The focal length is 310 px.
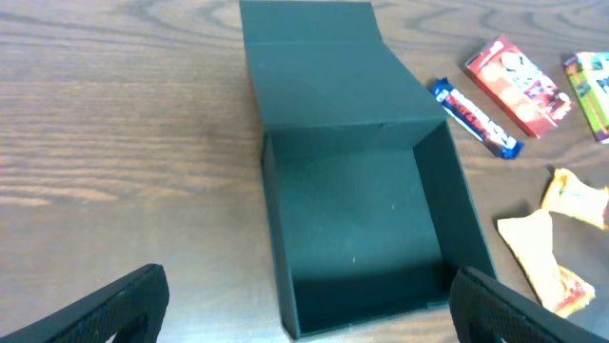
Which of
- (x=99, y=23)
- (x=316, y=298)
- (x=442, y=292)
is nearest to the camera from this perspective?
(x=316, y=298)

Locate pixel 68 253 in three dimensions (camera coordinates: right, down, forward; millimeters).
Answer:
(-232, 80, 296)

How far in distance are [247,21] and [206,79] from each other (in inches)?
4.30

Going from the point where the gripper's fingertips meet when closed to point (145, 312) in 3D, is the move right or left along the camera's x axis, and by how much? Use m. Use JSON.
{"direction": "left", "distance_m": 0.043}

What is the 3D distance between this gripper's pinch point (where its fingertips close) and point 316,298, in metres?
0.249

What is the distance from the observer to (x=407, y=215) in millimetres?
372

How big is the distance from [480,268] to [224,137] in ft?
1.010

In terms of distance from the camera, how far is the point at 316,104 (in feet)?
1.041

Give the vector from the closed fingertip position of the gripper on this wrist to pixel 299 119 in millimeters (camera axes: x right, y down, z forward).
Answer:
(-6, -84, 206)

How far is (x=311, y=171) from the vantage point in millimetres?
368

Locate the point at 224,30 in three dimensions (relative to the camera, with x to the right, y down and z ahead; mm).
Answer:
(-111, -188, 412)

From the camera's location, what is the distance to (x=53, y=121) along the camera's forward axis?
1.093ft

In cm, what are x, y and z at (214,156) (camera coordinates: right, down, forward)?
(-10.6, -1.7, 35.4)

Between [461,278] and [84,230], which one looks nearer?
[461,278]

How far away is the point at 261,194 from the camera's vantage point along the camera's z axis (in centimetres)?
35.0

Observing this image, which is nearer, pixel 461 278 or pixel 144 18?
pixel 461 278

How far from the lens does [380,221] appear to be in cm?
36.3

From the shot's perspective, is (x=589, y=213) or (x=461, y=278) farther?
(x=589, y=213)

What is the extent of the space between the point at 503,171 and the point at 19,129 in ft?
1.918

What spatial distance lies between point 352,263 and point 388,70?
241 millimetres

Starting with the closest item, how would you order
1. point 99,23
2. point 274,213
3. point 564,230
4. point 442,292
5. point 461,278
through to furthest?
1. point 461,278
2. point 274,213
3. point 442,292
4. point 99,23
5. point 564,230

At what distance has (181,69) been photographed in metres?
0.382

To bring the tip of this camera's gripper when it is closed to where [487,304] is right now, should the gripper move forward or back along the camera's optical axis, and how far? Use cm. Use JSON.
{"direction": "back", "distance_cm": 1.9}

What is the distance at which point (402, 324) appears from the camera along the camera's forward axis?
33.2 centimetres

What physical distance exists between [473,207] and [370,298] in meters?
0.143

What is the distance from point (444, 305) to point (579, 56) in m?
0.485

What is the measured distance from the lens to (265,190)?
347 millimetres
